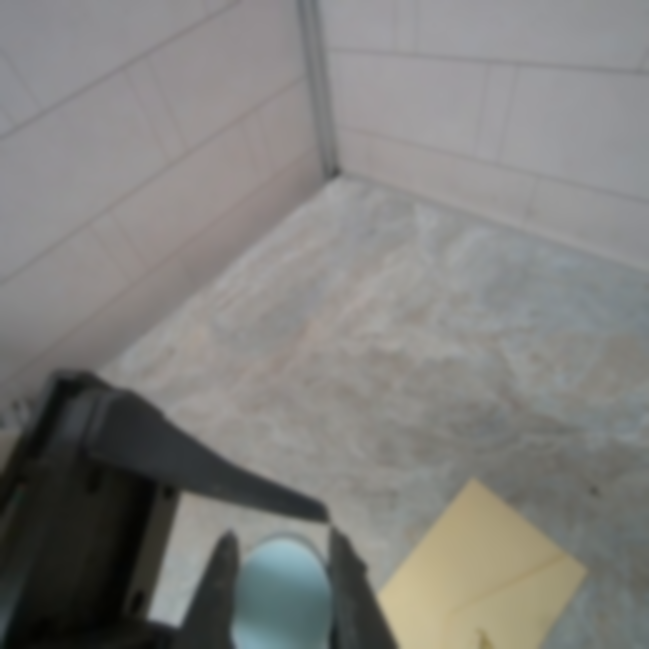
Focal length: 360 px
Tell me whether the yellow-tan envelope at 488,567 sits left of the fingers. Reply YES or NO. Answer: NO
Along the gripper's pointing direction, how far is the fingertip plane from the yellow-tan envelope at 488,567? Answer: 15.3 cm
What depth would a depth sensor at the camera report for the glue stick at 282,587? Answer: 8.0 cm
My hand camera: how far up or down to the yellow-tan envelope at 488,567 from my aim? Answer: down by 23.2 cm
